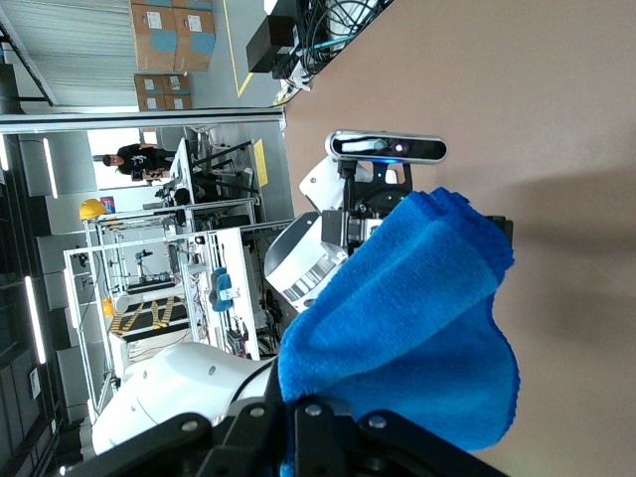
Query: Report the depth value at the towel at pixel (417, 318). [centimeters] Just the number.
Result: 14.5
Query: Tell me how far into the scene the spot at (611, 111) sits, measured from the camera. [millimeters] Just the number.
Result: 430
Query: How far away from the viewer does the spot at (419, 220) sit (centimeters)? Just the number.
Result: 15.1
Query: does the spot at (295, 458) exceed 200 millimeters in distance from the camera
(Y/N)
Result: N
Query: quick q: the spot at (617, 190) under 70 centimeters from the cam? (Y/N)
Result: Y
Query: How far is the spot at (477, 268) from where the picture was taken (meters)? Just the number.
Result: 0.142
